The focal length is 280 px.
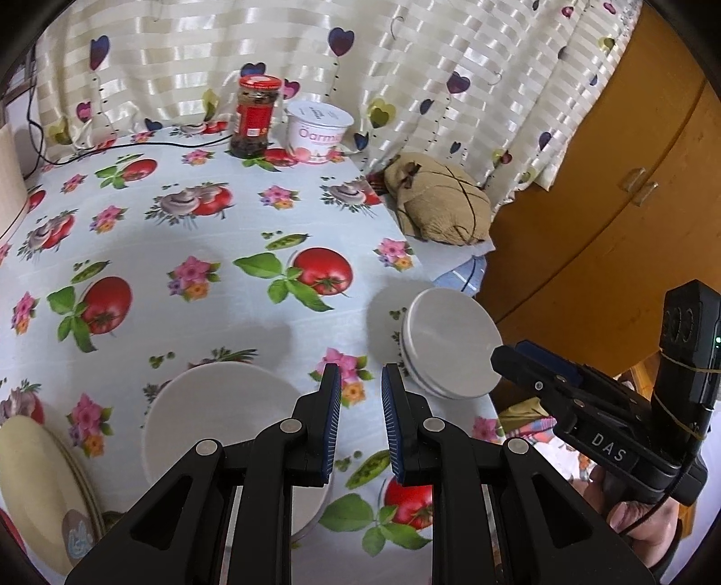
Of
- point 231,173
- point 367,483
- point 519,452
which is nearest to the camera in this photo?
point 519,452

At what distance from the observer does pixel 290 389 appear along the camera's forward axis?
0.157 metres

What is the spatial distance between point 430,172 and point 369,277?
417 millimetres

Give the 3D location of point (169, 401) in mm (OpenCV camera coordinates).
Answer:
(-109, 57, 126)

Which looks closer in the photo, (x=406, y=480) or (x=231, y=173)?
(x=406, y=480)

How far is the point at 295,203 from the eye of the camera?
35.3cm

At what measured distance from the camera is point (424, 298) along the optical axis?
0.252m

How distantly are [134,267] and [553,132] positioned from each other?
950 millimetres

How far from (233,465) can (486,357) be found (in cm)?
24.0

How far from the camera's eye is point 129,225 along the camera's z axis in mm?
244

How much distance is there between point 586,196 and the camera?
57.8 cm

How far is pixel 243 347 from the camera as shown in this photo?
0.748 ft

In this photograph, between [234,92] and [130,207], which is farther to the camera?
[234,92]

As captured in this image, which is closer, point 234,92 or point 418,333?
point 418,333

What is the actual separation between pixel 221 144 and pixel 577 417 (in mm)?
559

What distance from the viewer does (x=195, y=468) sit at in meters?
0.057

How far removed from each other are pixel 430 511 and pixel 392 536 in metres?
0.043

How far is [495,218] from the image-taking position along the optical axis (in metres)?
0.887

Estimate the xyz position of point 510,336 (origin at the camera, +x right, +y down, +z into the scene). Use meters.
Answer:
(0.573, 0.128, 0.933)

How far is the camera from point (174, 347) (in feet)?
0.668

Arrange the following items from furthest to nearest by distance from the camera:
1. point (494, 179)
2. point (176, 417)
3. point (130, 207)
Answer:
point (494, 179)
point (130, 207)
point (176, 417)

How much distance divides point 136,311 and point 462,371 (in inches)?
12.18

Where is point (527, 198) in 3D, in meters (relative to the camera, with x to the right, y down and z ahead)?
(0.564, -0.347, 0.756)
